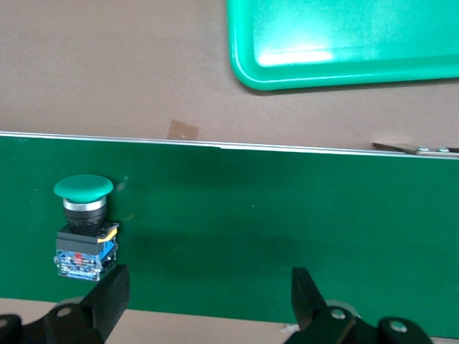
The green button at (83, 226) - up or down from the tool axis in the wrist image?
up
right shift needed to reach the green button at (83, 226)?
no
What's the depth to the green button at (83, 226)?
roughly 8.1 in
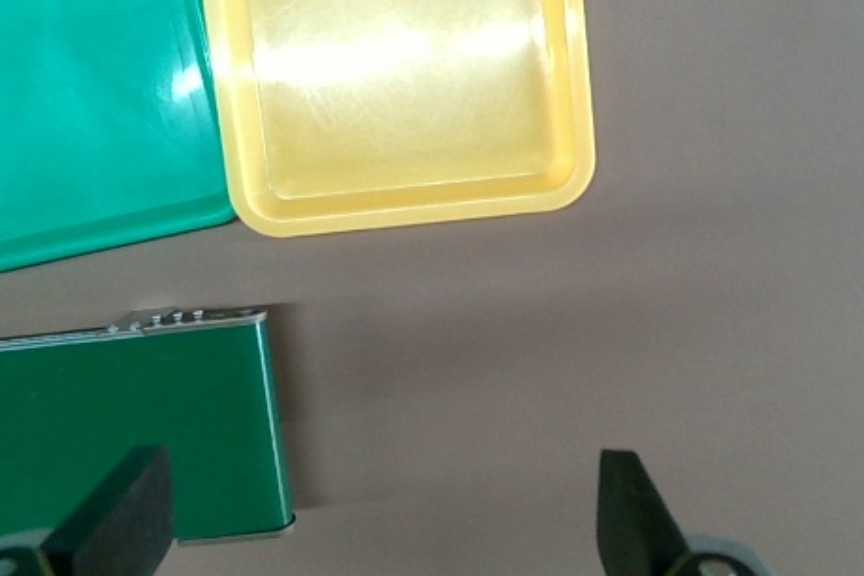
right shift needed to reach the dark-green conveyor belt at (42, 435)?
no
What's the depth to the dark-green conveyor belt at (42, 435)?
roughly 19.8 in
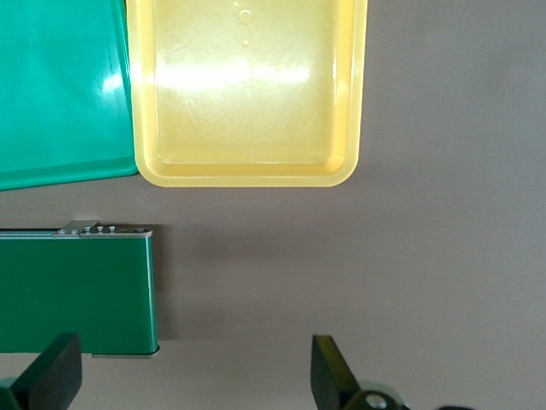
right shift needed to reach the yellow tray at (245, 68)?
yes
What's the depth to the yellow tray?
roughly 18.4 in
